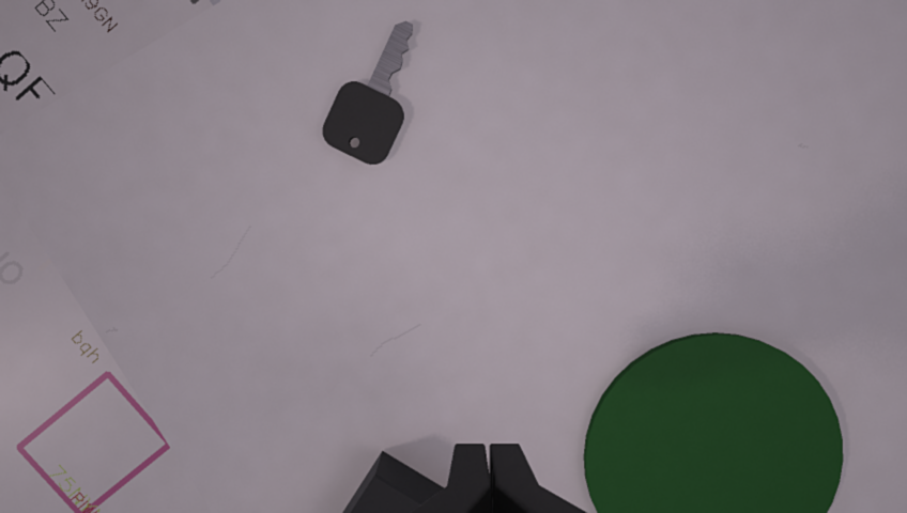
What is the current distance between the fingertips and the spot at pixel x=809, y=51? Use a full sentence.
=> The distance from the fingertips to the spot at pixel x=809, y=51 is 19.3 cm.
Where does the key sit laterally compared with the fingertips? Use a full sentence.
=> The lateral move that lines the hand up with the key is 4.1 cm left.
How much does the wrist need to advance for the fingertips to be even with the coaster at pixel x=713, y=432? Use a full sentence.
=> For the fingertips to be even with the coaster, the arm must advance 5.4 cm.
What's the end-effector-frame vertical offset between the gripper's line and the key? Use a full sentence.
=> The up/down move of the end effector in its own frame that lines it up with the key is 11.7 cm up.
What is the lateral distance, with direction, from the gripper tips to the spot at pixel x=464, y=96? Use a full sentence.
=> To line the gripper up with the spot at pixel x=464, y=96, it needs to move 0.5 cm left.
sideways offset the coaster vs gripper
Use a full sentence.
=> The sideways correction needed to align the end effector with the coaster is 9.3 cm right.
